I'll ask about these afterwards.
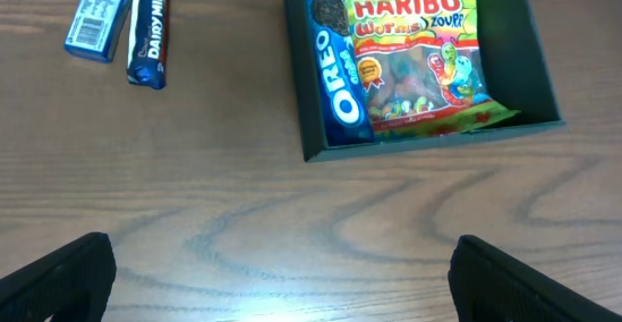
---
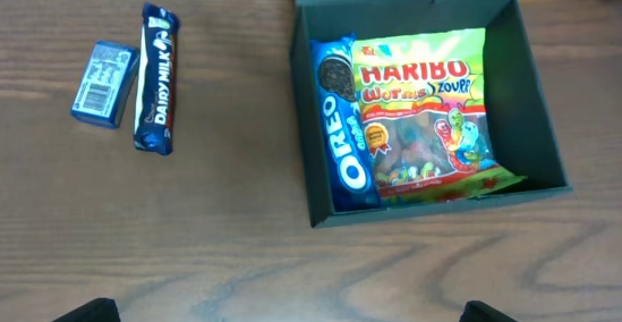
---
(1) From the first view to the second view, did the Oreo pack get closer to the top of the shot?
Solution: no
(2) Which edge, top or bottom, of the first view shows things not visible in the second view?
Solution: bottom
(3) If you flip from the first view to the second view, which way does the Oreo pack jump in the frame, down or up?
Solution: down
